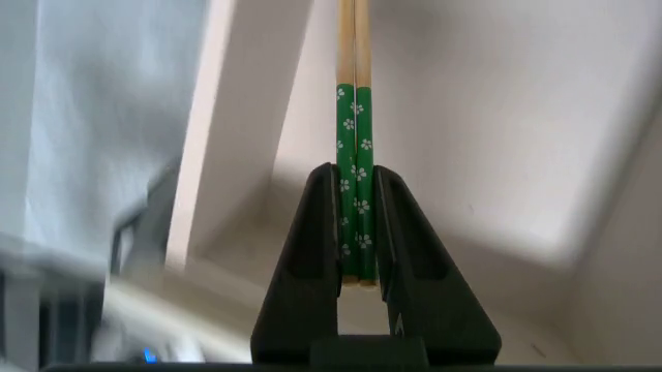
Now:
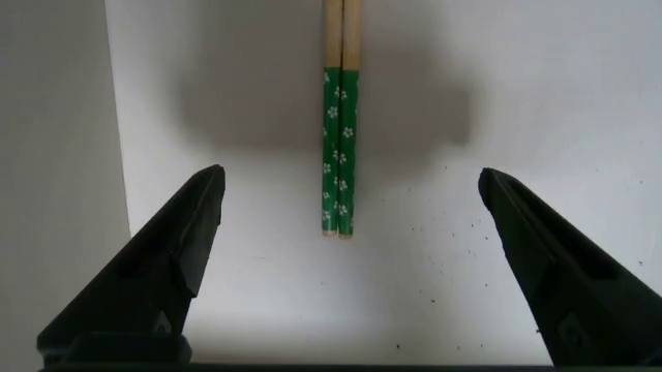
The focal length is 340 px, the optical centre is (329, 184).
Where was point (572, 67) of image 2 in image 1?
[498, 69]
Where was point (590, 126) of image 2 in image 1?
[505, 98]
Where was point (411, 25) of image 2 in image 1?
[426, 41]
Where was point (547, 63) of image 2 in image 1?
[486, 66]
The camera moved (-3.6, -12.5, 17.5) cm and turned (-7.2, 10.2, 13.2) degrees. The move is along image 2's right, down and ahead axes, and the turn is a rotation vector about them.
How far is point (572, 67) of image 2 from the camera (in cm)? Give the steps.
In image 1: (498, 69)
Lens distortion: small
Without the rotation = (498, 69) rotated by (7.2, -10.2, -13.2) degrees = (401, -1)
Disparity in x = 401 - 572 = -171 px
Pixels from centre = 401 - 329 = 72 px
Depth = (focal length · move right - pixels from centre · move ahead) / disparity = (340 · (-3.6) - 72 · 17.5) / (-171) = (-1224 - 1260) / (-171) = -2484 / (-171) = 14.5 cm
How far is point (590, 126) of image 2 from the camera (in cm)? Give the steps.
In image 1: (505, 98)
Lens distortion: small
Without the rotation = (505, 98) rotated by (7.2, -10.2, -13.2) degrees = (413, 28)
Disparity in x = 413 - 590 = -177 px
Pixels from centre = 413 - 329 = 84 px
Depth = (focal length · move right - pixels from centre · move ahead) / disparity = (340 · (-3.6) - 84 · 17.5) / (-177) = (-1224 - 1470) / (-177) = -2694 / (-177) = 15.2 cm
